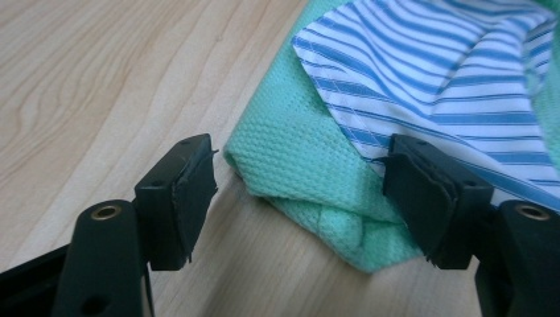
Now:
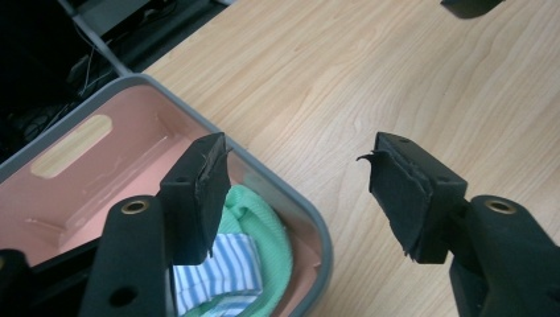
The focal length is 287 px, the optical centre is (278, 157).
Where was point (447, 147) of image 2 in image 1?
hidden
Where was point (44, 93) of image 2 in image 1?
out of view
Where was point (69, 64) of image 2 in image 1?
out of view
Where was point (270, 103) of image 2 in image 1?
out of view
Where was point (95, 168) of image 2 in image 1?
out of view
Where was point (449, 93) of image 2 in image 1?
[226, 39]
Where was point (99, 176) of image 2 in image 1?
out of view
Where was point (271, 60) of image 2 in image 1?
out of view
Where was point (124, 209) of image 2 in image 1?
on the gripper
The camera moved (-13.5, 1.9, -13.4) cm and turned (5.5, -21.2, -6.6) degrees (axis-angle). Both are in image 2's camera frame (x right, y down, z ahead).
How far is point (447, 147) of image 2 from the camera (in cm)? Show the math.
Same point in image 1: hidden, so can't triangulate
Depth ~ 25.3 cm
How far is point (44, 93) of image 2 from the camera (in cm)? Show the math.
Same point in image 1: out of view, so can't triangulate
Depth ~ 139.7 cm
